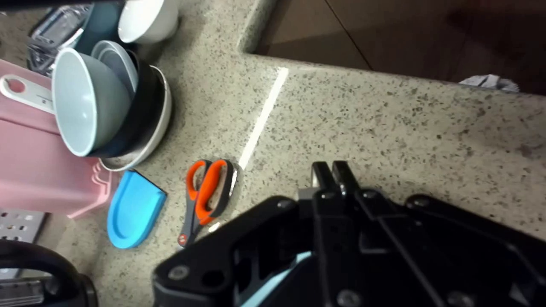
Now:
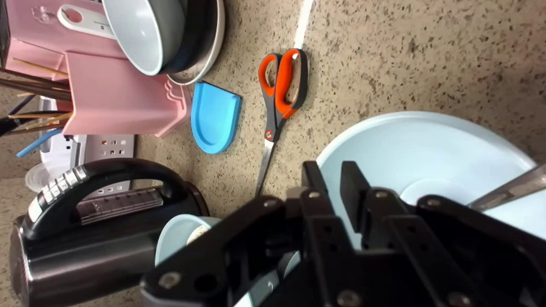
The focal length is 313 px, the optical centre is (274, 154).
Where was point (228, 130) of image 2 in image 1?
[144, 226]
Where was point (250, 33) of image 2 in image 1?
[189, 135]
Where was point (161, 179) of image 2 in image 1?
[50, 271]
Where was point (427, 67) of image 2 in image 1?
hidden
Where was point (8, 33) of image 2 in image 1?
out of view
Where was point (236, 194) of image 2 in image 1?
[134, 300]
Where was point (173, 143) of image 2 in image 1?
[85, 228]
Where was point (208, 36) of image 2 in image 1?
[149, 128]
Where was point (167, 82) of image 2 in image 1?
[96, 165]
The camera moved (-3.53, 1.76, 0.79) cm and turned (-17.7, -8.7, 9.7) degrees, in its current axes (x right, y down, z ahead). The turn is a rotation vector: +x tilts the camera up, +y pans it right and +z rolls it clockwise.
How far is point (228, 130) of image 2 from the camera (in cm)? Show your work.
In image 1: (144, 226)
Lens distortion: small
Corrected for the turn = (144, 226) rotated by (17.7, 8.7, -9.7) degrees = (205, 143)
Disparity in x = 205 - 228 = -23 px
Pixels from centre = 205 - 274 = -69 px
Depth = (focal length · move right - pixels from centre · move ahead) / disparity = (313 · (-3.53) - (-69) · 0.79) / (-23) = (-1104.89 - (-54.51)) / (-23) = -1050.38 / (-23) = 45.7 cm
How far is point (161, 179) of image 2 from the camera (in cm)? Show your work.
In image 1: (50, 271)
Lens distortion: small
Corrected for the turn = (50, 271) rotated by (17.7, 8.7, -9.7) degrees = (139, 191)
Disparity in x = 139 - 161 = -22 px
Pixels from centre = 139 - 274 = -135 px
Depth = (focal length · move right - pixels from centre · move ahead) / disparity = (313 · (-3.53) - (-135) · 0.79) / (-22) = (-1104.89 - (-106.65)) / (-22) = -998.24 / (-22) = 45.4 cm
